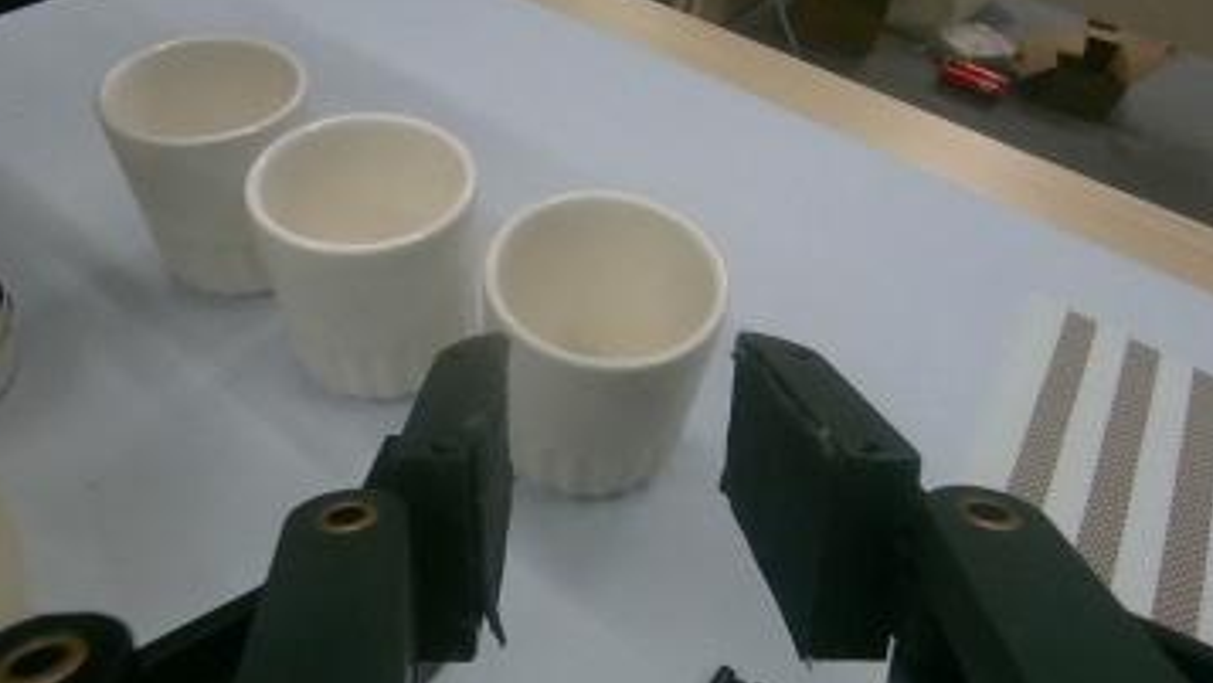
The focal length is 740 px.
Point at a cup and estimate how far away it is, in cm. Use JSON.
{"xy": [606, 280], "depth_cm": 22.1}
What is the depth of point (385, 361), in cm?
22.1
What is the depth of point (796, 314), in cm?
27.6
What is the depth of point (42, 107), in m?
0.333
